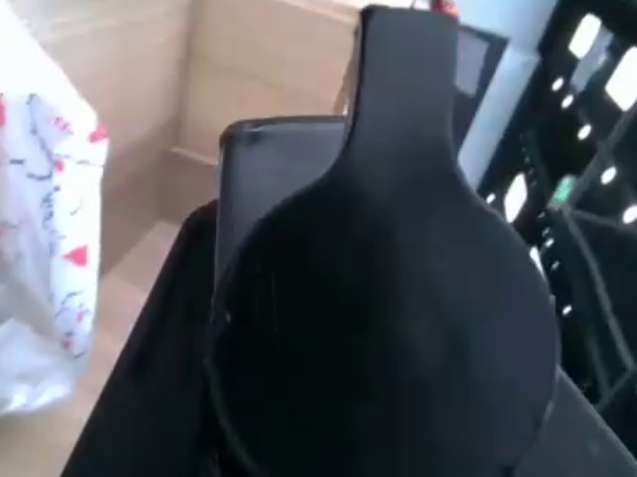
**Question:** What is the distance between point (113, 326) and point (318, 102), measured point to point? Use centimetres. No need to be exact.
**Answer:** The actual distance between point (113, 326) and point (318, 102) is close to 43 cm.

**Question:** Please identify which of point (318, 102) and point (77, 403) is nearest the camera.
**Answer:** In this photo, of point (318, 102) and point (77, 403), the one closer to the camera is point (77, 403).

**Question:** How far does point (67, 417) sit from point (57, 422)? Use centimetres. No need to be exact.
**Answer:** Measured point to point, point (57, 422) and point (67, 417) are 1 cm apart.

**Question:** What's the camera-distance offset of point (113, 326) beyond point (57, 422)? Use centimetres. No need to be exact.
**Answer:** The front-to-back separation from point (57, 422) back to point (113, 326) is 12 cm.

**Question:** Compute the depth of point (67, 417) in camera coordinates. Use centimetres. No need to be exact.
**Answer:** Point (67, 417) is at a depth of 51 cm.

